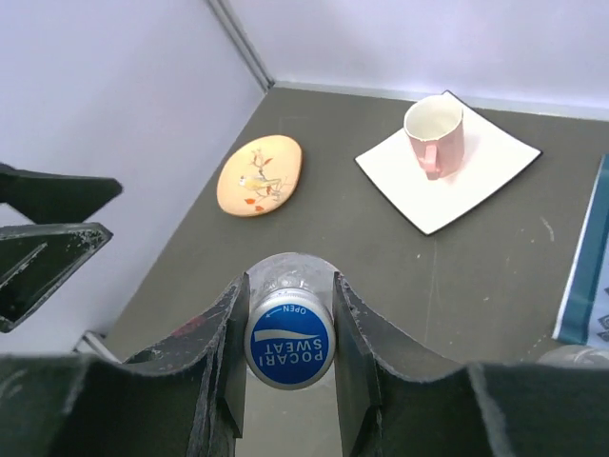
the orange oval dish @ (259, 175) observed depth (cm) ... 78.8
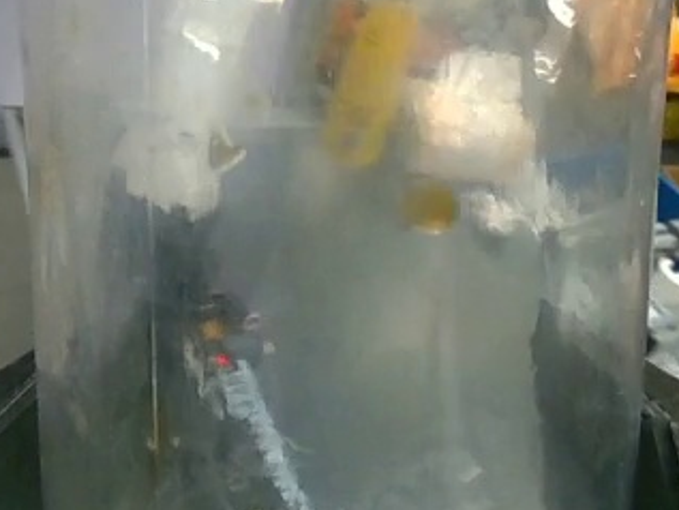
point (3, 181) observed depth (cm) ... 73.5
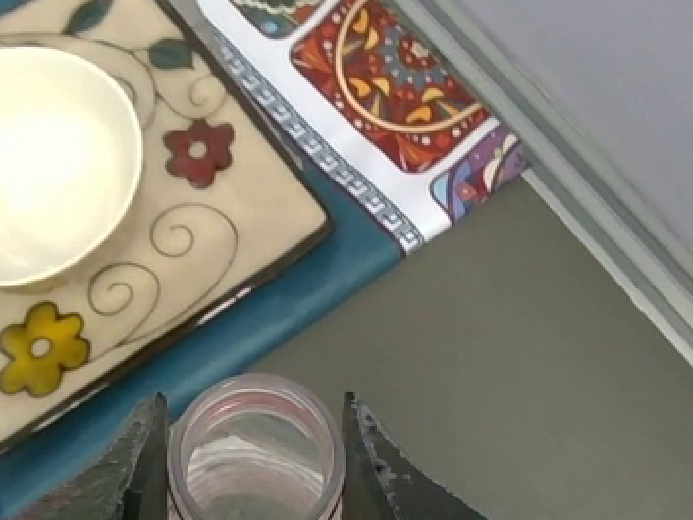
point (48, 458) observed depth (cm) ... 34.2
